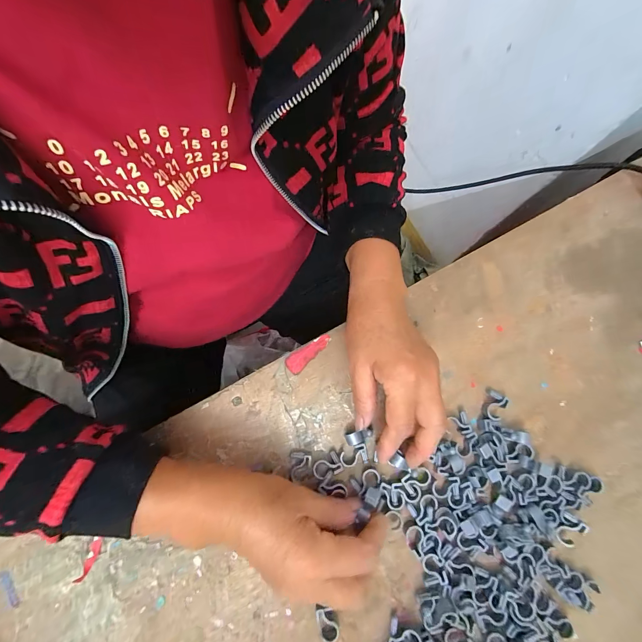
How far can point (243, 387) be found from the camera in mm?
275

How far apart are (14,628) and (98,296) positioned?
276mm

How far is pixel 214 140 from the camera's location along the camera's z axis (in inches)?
7.34

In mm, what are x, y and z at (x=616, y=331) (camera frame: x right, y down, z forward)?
(299, 11, 299)

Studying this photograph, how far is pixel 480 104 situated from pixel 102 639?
0.86m

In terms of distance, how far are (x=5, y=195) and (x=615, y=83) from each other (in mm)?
619

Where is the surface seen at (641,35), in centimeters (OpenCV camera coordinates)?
(36.2, -32.2, 33.4)

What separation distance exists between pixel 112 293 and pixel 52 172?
0.11 meters

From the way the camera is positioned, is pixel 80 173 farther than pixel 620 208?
No

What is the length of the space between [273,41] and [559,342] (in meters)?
0.34

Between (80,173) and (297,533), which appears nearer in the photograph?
(80,173)

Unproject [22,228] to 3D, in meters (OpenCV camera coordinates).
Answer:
(-0.166, -0.052, 0.165)

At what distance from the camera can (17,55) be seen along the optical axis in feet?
0.38

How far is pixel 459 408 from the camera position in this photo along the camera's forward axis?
279 millimetres

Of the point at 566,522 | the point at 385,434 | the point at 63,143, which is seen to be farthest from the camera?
the point at 566,522

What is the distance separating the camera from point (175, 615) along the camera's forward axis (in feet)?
0.77

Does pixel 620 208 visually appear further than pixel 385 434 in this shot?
Yes

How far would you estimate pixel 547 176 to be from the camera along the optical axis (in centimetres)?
53.9

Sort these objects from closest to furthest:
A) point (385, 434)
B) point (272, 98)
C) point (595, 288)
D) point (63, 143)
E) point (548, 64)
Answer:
1. point (63, 143)
2. point (272, 98)
3. point (385, 434)
4. point (595, 288)
5. point (548, 64)

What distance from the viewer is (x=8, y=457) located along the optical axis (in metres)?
0.18

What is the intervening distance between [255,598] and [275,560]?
0.10 metres

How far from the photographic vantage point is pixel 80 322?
0.795ft

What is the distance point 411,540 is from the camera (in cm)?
25.4
